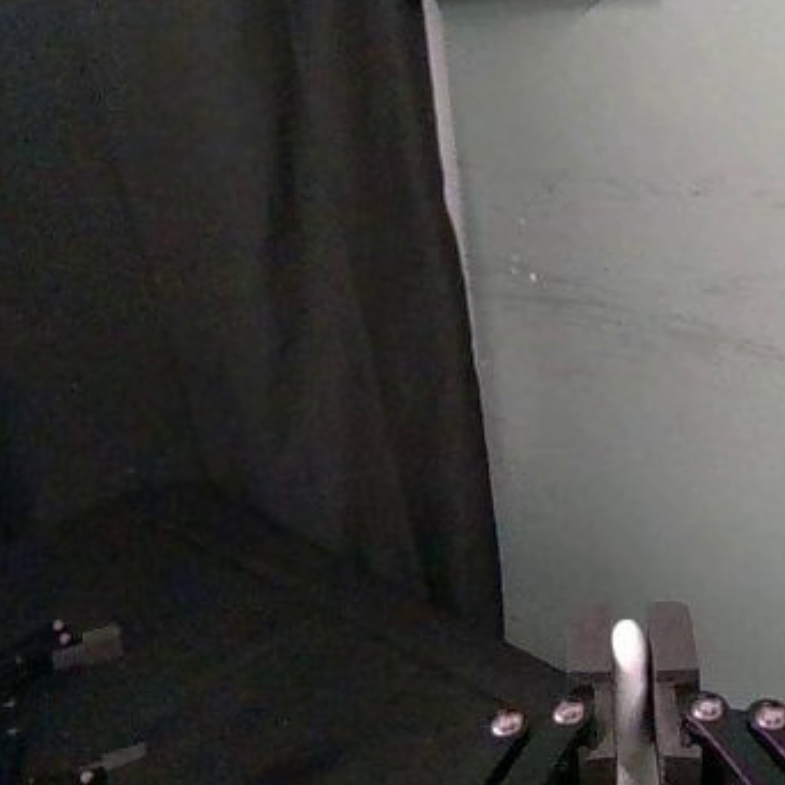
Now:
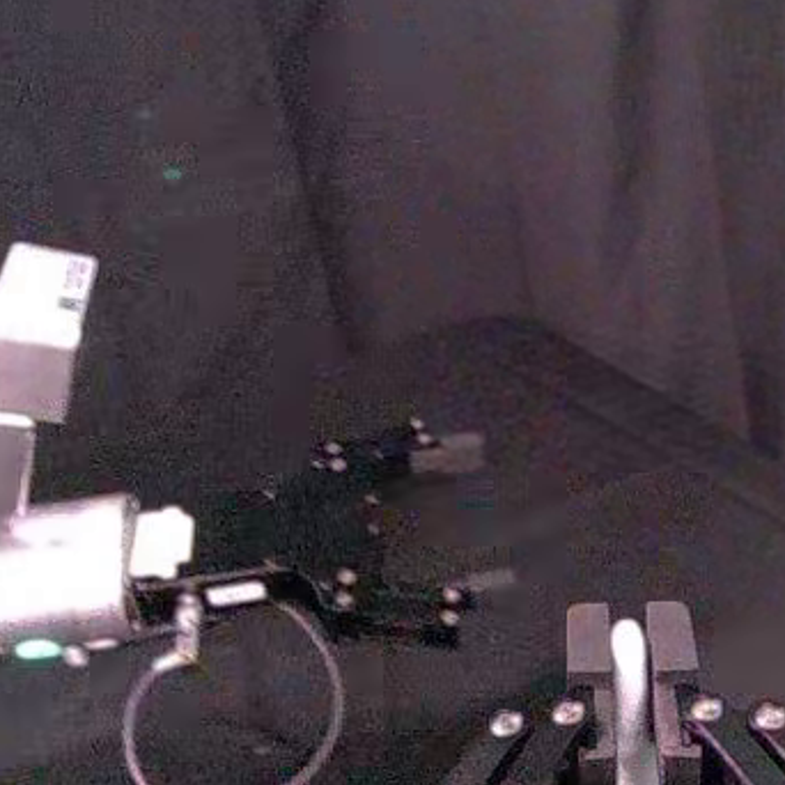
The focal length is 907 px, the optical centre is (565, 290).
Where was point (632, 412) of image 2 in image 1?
[287, 569]
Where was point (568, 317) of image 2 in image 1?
[238, 476]
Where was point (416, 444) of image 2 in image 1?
[57, 644]
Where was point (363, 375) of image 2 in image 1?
[20, 561]
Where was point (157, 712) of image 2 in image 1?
out of view
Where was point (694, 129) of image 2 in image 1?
[345, 298]
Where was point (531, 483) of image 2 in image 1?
[186, 653]
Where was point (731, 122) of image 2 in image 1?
[377, 290]
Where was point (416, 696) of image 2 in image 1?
out of view
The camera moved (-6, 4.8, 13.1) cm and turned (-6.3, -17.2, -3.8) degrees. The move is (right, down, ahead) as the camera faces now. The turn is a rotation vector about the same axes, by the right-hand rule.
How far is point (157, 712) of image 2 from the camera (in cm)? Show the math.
Match in image 1: out of view, so can't triangulate
Estimated depth: about 45.3 cm
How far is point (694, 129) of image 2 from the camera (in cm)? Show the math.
Match in image 1: (345, 298)
Lens distortion: small
Corrected for the turn = (345, 298) rotated by (6.3, 17.2, 3.8) degrees = (624, 193)
Disparity in x = 624 - 694 = -70 px
Pixels from centre = 624 - 565 = 59 px
Depth = (focal length * move right - pixels from centre * move ahead) / disparity = (907 * (-6) - 59 * 13.1) / (-70) = (-5442 - 772.9) / (-70) = -6214.9 / (-70) = 88.8 cm
